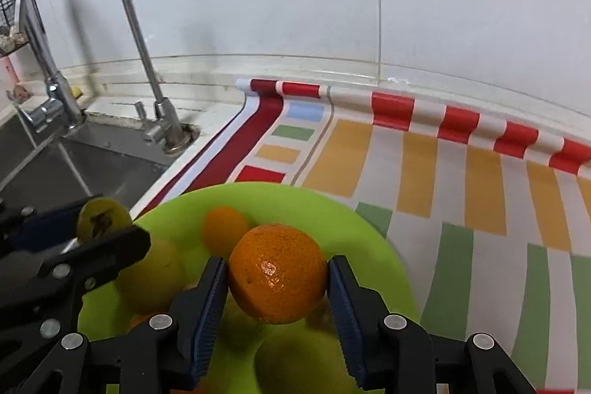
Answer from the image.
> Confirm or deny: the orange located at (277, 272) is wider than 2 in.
nope
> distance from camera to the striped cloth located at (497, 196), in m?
Its depth is about 0.216 m.
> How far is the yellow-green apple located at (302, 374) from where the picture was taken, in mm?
Roughly 109 mm from the viewpoint.
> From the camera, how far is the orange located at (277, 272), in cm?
It's 10.7 cm away.
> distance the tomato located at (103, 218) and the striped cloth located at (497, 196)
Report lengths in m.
Best guess: 0.285 m.
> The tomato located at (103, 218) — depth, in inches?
Depth: 4.9 in.
